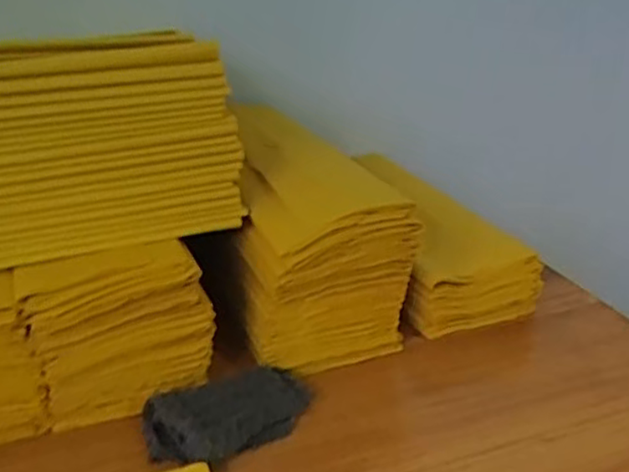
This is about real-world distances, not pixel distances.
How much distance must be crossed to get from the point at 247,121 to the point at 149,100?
19.9 centimetres

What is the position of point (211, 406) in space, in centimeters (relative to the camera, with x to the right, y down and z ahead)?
(-7.4, 12.3, 48.0)

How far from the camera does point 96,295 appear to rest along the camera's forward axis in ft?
1.491

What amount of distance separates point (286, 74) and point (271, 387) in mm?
305

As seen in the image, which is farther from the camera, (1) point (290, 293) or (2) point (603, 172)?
(2) point (603, 172)

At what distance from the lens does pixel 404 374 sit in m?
0.549

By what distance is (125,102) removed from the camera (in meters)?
0.473

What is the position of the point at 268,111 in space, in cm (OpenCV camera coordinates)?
(-5.0, -13.6, 73.0)

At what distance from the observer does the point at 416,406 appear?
0.518m

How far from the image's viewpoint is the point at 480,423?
0.503m

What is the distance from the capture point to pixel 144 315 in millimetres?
481

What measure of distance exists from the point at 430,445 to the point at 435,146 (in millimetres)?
438

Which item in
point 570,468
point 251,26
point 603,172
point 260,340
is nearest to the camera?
point 570,468

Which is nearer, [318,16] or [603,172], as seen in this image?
[318,16]

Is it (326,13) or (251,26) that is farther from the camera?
(251,26)

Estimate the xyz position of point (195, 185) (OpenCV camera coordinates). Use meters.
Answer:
(-0.091, -0.039, 0.508)

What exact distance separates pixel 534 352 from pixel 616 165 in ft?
1.709

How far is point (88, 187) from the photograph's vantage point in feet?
1.579

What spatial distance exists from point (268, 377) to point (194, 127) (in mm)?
199

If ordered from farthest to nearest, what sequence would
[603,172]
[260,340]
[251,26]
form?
[603,172], [251,26], [260,340]

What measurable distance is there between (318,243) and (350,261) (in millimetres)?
39

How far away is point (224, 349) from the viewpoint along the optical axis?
2.024ft

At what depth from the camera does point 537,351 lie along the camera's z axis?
58.6 cm
